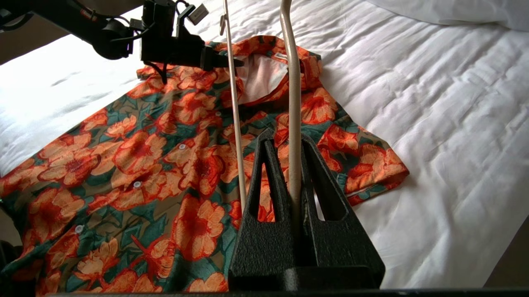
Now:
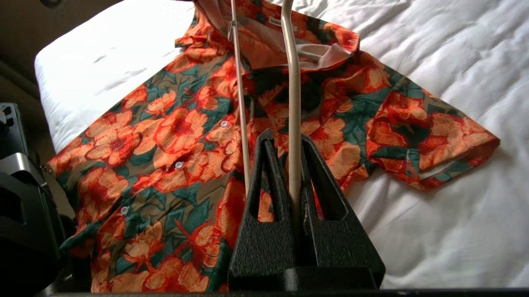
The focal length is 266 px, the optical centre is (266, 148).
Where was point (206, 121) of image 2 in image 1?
[165, 144]
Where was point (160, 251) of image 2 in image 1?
[115, 267]
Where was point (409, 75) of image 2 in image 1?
[343, 108]
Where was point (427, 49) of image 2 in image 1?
[357, 88]
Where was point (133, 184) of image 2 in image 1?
[89, 203]
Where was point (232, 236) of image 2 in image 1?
[186, 247]
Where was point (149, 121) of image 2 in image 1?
[109, 143]
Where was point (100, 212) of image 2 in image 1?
[52, 232]
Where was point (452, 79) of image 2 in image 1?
[375, 113]
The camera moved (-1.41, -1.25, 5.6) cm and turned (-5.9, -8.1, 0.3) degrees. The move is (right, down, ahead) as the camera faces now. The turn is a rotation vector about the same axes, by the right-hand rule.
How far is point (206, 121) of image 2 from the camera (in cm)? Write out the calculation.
In image 1: (165, 144)
Lens distortion: small
Corrected for the turn = (165, 144) rotated by (5.9, 8.1, -0.3) degrees = (206, 118)
Disparity in y = 118 − 121 = -3 px, too small to triangulate
Depth by eye ≈ 48.9 cm
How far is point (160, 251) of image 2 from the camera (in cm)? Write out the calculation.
In image 1: (115, 267)
Lens distortion: small
Corrected for the turn = (115, 267) rotated by (5.9, 8.1, -0.3) degrees = (166, 230)
Disparity in y = 230 − 251 = -21 px
Pixels from centre = 230 − 148 = 82 px
Depth = (focal length × move down − pixels from centre × move ahead) / disparity = (266 × (-1.25) − 82 × 5.6) / (-21) = (-332.5 − 459.2) / (-21) = -791.7 / (-21) = 37.7 cm
